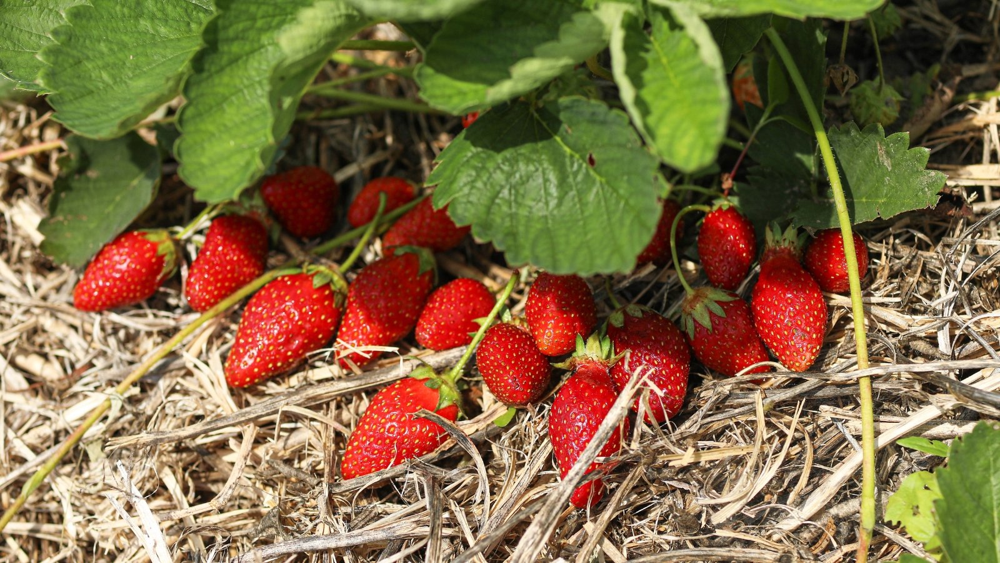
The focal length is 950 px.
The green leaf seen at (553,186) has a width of 5cm.
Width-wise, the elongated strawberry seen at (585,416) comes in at 2cm.
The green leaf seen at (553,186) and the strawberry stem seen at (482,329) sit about 7cm from each other.
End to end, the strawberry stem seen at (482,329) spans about 4cm.
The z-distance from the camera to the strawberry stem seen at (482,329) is 28cm.
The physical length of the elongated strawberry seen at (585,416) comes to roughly 5cm.
